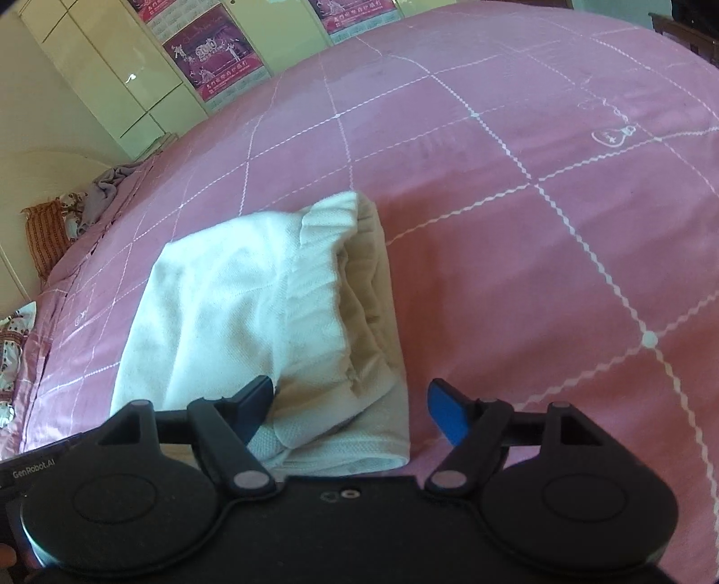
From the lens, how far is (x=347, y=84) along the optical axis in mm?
502

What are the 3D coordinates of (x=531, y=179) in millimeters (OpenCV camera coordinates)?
(139, -100, 223)

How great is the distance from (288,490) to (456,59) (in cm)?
57.8

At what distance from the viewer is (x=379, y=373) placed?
0.470 ft

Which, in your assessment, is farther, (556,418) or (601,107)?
(601,107)

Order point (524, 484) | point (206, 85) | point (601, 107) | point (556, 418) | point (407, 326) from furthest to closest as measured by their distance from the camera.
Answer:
1. point (206, 85)
2. point (601, 107)
3. point (407, 326)
4. point (556, 418)
5. point (524, 484)

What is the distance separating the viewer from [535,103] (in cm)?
27.6

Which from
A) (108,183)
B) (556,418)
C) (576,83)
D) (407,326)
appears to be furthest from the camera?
(108,183)

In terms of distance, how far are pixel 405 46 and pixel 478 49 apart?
0.859 feet

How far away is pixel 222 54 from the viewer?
1277 millimetres

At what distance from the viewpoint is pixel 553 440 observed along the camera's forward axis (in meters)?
0.067

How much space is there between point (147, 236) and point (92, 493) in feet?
2.065

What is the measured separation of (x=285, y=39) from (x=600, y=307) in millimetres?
1842

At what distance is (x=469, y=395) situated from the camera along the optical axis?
0.160 m

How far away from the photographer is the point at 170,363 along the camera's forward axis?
0.261 metres

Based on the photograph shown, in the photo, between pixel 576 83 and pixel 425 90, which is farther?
pixel 425 90

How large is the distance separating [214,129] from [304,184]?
30.15 inches

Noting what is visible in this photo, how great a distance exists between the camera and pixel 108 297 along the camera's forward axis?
50.5 centimetres

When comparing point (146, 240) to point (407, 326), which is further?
point (146, 240)

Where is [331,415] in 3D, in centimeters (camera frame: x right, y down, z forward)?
(-0.9, 4.3, 12.9)

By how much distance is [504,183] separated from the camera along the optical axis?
233mm

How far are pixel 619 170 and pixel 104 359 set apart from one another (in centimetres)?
62.8

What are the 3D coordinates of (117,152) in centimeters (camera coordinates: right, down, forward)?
(-140.6, -92.7, 148.6)
